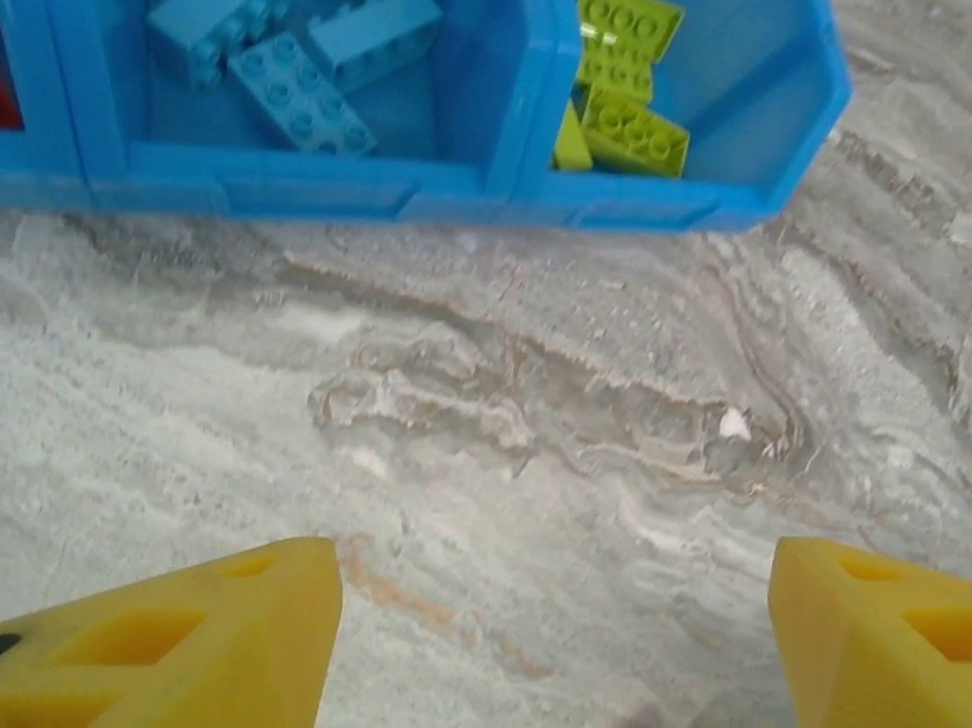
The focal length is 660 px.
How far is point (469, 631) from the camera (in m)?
0.287
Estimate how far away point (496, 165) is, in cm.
26.6
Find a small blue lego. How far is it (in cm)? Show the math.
Position in the image: (381, 36)
Endpoints: (364, 5), (395, 68)
Apparent size = √((395 − 364)² + (68 − 5)²) = 70 px
Actual size ≈ 3.4 cm
Distance from the camera = focal length × actual size / apparent size = 660 × 3.4 / 70 = 32.1 cm
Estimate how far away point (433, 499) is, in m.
0.293
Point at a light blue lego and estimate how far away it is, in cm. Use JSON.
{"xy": [232, 5], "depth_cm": 27.0}
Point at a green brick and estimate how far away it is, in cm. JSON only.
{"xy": [616, 14], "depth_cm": 37.6}
